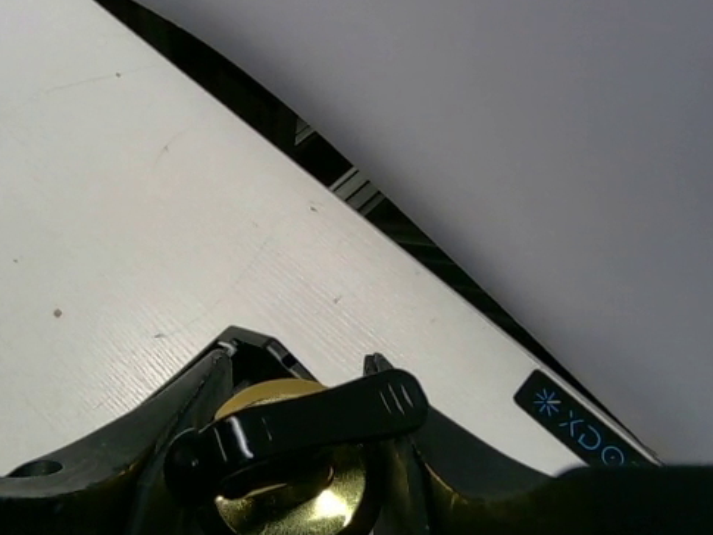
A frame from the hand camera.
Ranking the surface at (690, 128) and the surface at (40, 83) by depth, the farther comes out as the surface at (40, 83).
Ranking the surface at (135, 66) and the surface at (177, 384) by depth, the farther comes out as the surface at (135, 66).
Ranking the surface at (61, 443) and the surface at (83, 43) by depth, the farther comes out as the surface at (83, 43).
